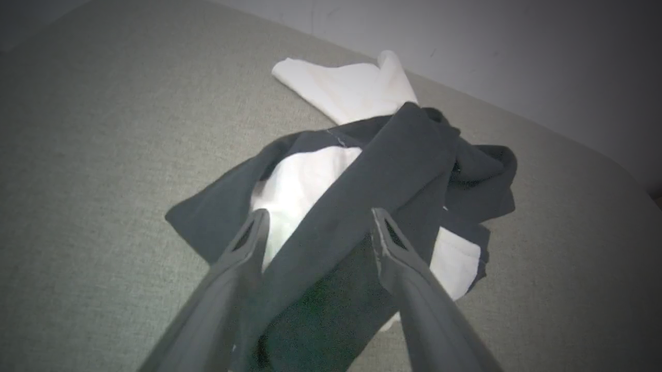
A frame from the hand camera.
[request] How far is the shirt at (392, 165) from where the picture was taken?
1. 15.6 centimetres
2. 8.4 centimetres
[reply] 1. 15.6 centimetres
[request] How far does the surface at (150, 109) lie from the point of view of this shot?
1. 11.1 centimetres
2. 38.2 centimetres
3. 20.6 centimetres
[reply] 3. 20.6 centimetres
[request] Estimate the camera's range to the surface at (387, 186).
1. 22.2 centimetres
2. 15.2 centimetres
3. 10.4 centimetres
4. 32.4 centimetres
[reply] 2. 15.2 centimetres
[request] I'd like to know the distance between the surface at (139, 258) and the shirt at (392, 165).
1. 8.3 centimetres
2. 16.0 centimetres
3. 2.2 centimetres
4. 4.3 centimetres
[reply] 2. 16.0 centimetres
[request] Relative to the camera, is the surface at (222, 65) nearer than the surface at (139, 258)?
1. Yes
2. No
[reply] 2. No
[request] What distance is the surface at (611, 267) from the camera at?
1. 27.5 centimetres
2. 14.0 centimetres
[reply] 1. 27.5 centimetres
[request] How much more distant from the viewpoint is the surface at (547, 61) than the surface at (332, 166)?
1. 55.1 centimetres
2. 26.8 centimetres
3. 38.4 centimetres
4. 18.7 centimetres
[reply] 3. 38.4 centimetres
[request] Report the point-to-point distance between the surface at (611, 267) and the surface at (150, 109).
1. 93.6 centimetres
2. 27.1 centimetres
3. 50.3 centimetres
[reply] 3. 50.3 centimetres
